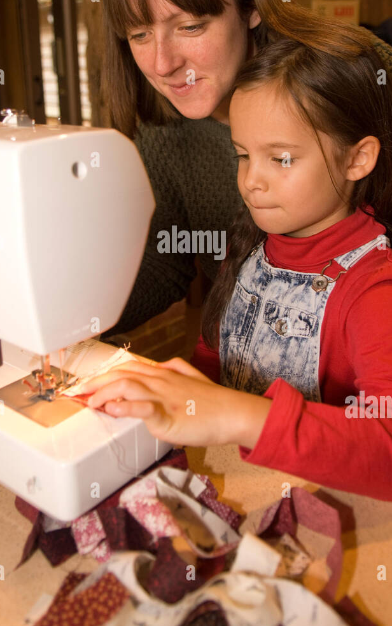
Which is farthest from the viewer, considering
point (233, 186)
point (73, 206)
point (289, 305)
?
point (233, 186)

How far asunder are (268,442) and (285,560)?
0.13m

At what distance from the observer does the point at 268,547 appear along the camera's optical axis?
26.1 inches

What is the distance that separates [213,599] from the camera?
0.62m

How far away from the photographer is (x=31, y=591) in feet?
2.22

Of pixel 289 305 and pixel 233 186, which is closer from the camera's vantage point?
pixel 289 305

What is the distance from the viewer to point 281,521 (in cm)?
74

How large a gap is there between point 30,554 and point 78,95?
3985mm

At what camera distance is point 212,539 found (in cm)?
72

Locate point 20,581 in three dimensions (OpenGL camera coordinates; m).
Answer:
(-0.20, -0.30, -0.69)

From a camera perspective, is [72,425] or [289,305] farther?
[289,305]

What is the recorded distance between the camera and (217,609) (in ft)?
2.02

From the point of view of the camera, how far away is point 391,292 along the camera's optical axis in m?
0.93

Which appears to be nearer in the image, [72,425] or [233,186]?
[72,425]

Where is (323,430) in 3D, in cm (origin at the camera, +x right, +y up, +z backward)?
(15, -14, -72)

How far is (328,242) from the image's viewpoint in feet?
3.31

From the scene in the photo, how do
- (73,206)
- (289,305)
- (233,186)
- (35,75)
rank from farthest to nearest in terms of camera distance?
(35,75) > (233,186) > (289,305) > (73,206)

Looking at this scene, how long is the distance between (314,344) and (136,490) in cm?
45

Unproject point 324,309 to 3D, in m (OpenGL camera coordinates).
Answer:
(0.22, 0.01, -1.03)

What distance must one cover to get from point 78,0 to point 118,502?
4.52 metres

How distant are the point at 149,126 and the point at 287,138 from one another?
1.83 ft

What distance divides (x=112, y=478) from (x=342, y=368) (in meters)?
0.48

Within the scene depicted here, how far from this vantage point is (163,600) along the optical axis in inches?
24.7
